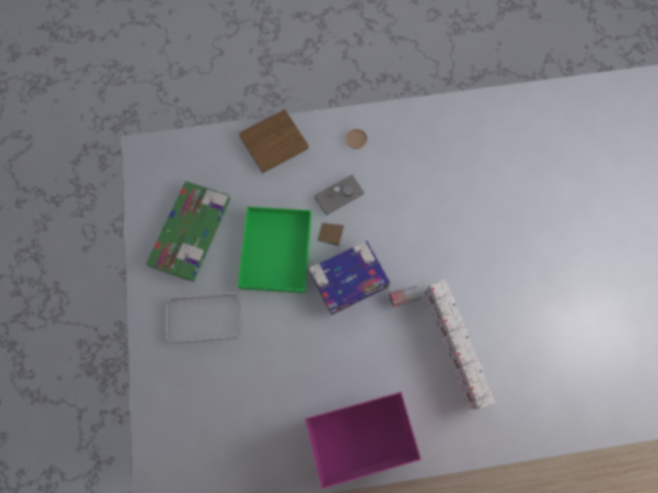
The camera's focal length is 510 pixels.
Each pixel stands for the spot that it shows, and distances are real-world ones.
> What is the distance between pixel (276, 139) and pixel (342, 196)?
~213 mm
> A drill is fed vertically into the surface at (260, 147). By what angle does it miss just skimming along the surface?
~88°
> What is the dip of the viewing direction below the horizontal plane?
~72°
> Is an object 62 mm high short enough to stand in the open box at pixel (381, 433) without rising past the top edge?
yes
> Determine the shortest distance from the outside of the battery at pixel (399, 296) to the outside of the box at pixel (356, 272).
~13 mm
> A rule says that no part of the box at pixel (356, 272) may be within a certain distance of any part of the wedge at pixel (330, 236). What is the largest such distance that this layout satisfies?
~30 mm
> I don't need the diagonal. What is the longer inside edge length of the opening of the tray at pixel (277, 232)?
~181 mm
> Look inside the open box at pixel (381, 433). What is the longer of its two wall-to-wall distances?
~180 mm
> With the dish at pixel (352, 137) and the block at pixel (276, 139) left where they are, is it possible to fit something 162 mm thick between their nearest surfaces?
no
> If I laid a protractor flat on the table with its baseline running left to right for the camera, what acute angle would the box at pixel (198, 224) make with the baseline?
~71°
